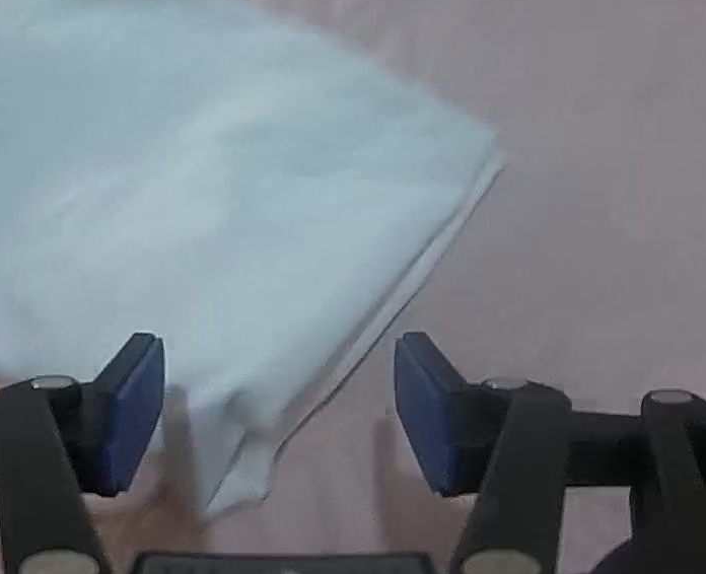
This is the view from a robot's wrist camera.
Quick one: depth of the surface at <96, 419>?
0.103m

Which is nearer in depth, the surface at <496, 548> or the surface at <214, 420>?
The surface at <496, 548>

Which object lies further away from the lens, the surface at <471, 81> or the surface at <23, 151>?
The surface at <471, 81>

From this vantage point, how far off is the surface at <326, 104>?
0.261m

